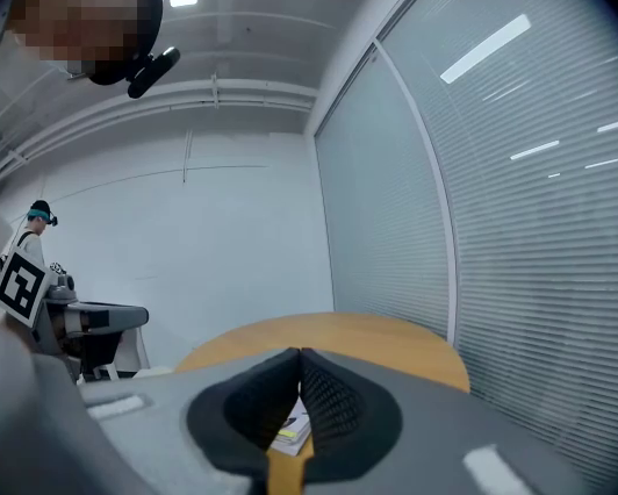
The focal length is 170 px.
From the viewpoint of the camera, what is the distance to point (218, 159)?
5.552 ft

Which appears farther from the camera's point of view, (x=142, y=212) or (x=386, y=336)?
(x=142, y=212)

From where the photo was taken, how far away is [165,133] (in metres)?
1.52

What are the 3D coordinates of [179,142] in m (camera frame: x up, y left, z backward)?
(1.232, 1.450, -1.568)

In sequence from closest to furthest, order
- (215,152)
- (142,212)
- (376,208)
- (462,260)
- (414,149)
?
(462,260) < (414,149) < (376,208) < (142,212) < (215,152)

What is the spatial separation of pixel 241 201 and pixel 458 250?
1.76 metres

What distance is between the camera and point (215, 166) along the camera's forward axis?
167.0 cm

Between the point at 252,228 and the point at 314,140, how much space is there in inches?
45.91

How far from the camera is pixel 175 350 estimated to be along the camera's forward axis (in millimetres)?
1285

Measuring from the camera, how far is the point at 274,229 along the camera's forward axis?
1.75 metres

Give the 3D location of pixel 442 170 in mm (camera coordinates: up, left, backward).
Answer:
(328, -549, -608)

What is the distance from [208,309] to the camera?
1454mm

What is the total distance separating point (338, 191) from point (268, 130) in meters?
1.32

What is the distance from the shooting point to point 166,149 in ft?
4.95

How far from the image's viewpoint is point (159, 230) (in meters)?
1.40

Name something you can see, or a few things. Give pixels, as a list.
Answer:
- book [290, 432]

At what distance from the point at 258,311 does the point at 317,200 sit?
125.2 centimetres

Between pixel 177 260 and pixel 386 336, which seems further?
pixel 177 260
